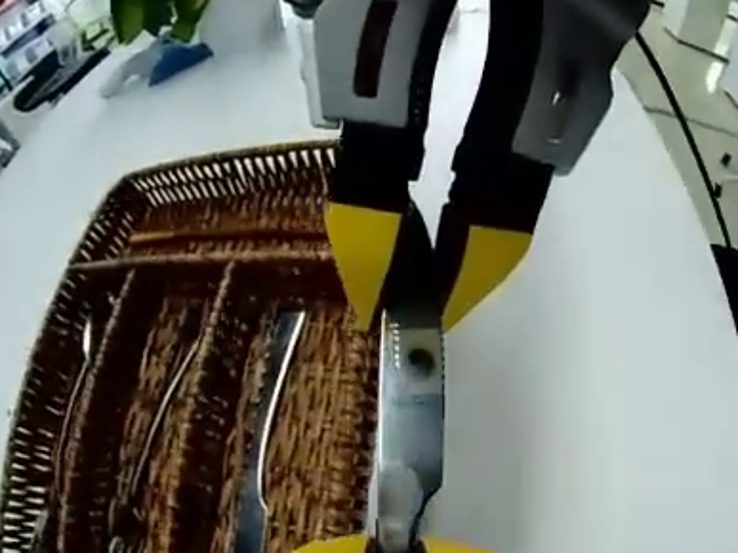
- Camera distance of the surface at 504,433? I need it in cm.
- Approx. 19.3 cm
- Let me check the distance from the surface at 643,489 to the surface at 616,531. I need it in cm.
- Approx. 2.8 cm
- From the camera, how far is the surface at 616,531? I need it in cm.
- Approx. 15.3 cm
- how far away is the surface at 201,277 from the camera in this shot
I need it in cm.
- Approx. 24.3 cm
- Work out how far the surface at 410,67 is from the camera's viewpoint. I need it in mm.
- Approx. 87 mm
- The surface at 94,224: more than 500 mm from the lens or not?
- No
